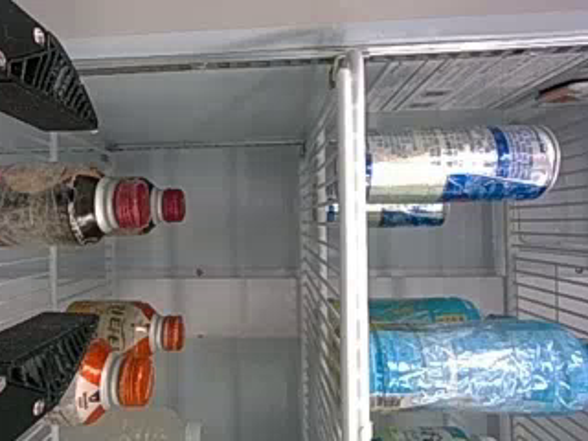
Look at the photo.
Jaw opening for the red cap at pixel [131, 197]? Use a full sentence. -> The breadth of the red cap at pixel [131, 197] is about 24 mm.
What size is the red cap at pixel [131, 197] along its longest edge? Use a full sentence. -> The longest visible dimension of the red cap at pixel [131, 197] is 35 mm.
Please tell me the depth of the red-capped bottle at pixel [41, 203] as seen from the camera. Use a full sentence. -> The camera sees the red-capped bottle at pixel [41, 203] at a depth of 282 mm.
